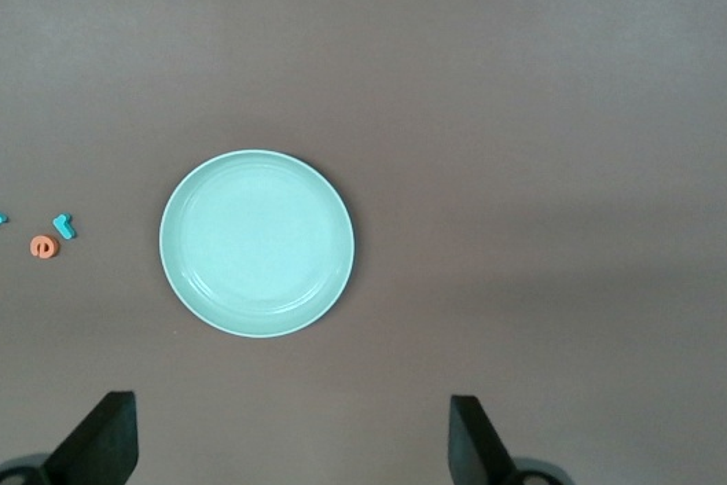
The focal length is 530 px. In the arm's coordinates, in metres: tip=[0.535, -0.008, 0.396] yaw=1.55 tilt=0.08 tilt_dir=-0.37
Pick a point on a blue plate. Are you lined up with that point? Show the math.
Blue plate: pixel (254, 232)
Going straight down, the gripper lands at: (328, 202)
Error right in the image ≈ -0.078 m
Error up in the image ≈ -0.034 m
Image right, in the arm's axes = (cos(yaw), sin(yaw)) = (cos(1.55), sin(1.55)) = (0.021, 1.000)
Image up, in the arm's axes = (-sin(yaw), cos(yaw)) = (-1.000, 0.021)
Move = error right × image right + error up × image up = -0.078 × (0.021, 1.000) + (-0.034) × (-1.000, 0.021) = (0.032, -0.079) m
Target = tip + move = (0.535, -0.008) + (0.032, -0.079) = (0.567, -0.087) m
Distance to move = √(0.032² + (-0.079)²) = 0.085 m
Lined up (within 0.02 m)? 0.085 ≥ 0.02, so no
